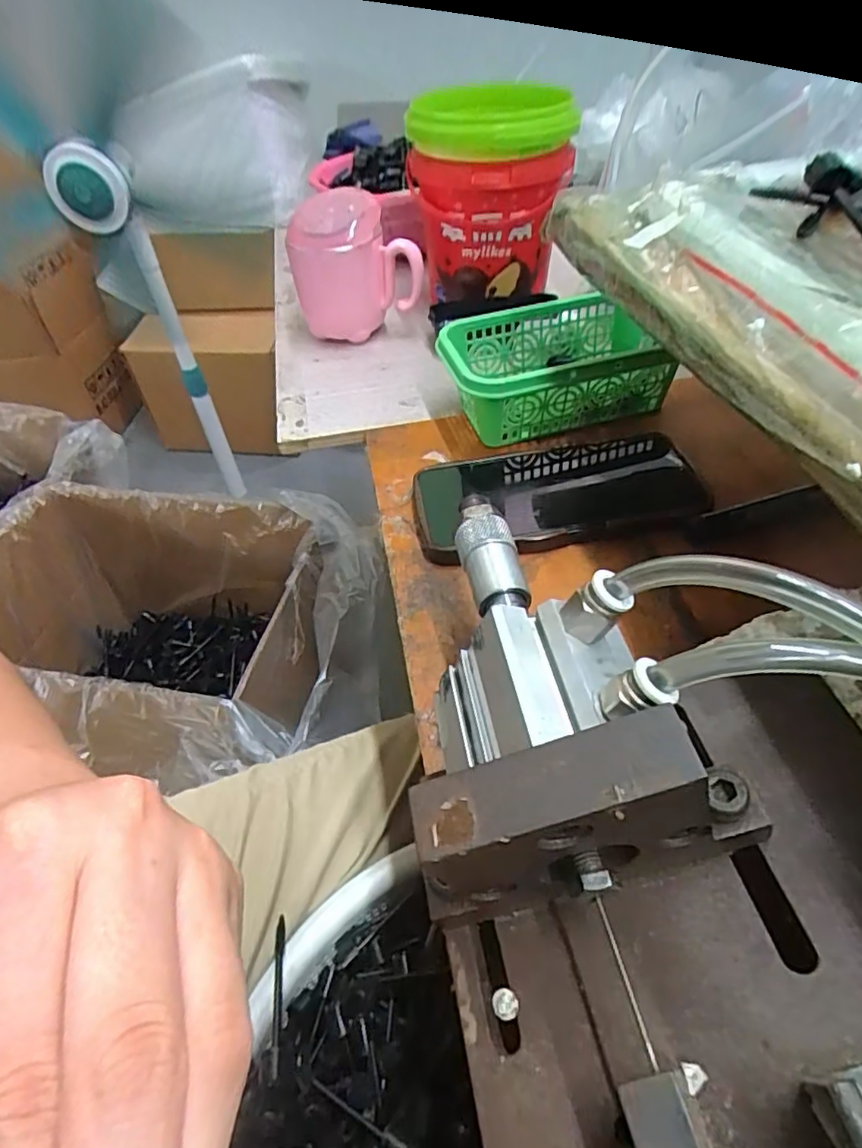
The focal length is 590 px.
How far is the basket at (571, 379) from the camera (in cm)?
41.0
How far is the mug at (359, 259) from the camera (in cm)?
50.6
